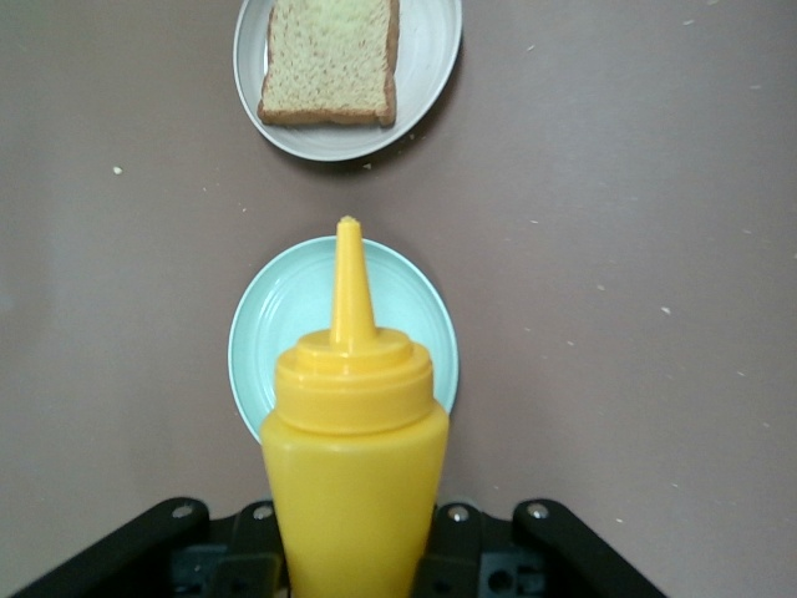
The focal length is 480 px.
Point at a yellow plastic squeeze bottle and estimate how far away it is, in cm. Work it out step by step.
Pixel: (355, 430)
Edges: (275, 407), (440, 407)
Apparent size = 440 - 275 = 165 px
Physical size ≈ 3.4 cm
Depth = focal length · physical size / apparent size = 480 · 3.4 / 165 = 9.9 cm
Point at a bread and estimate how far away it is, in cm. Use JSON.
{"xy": [333, 49], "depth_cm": 39.1}
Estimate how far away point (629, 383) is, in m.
0.345
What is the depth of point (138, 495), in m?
0.472
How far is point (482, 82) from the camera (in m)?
0.379
